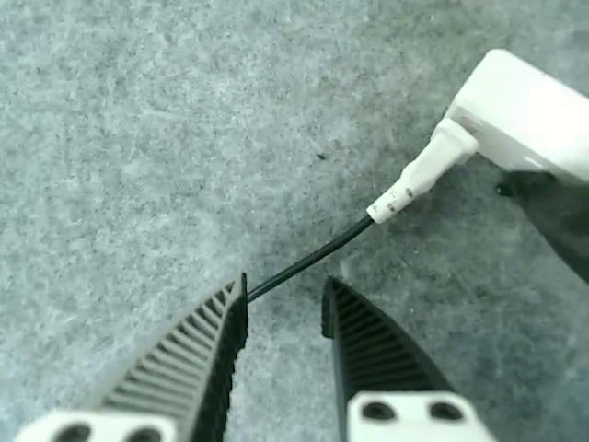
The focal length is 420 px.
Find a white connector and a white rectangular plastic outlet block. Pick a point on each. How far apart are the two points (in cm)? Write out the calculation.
White connector: pixel (451, 146), depth: about 12.7 cm
White rectangular plastic outlet block: pixel (526, 119), depth: about 12.1 cm
Difference across the image: about 2.1 cm
Depth difference = 12.7 - 12.1 = 0.6 cm
Distance = sqrt(difference across the image^2 + depth difference^2) = sqrt(2.1^2 + 0.6^2) = 2.2 cm
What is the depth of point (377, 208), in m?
0.14
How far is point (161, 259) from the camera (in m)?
0.16
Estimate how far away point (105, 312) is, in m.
0.16
